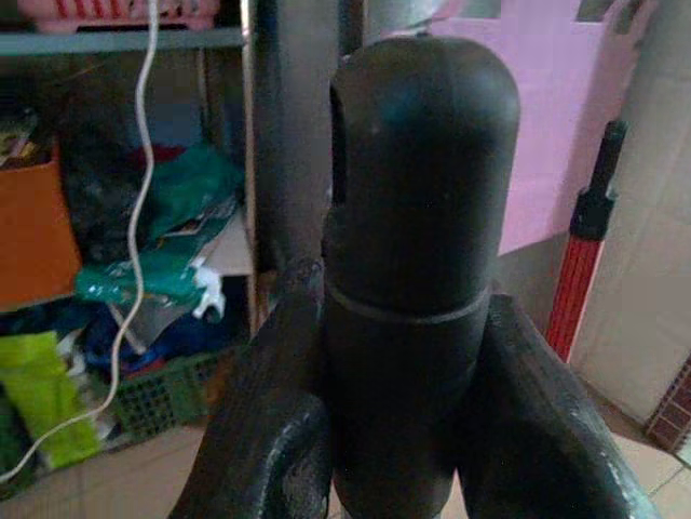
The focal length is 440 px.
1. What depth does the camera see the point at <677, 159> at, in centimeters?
82 cm
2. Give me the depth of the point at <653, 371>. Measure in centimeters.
94 cm
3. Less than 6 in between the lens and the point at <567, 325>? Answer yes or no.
no
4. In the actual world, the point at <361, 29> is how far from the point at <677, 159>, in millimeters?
699 mm
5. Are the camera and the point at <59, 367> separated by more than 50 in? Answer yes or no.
no
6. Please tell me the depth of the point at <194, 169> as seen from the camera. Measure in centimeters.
86 cm
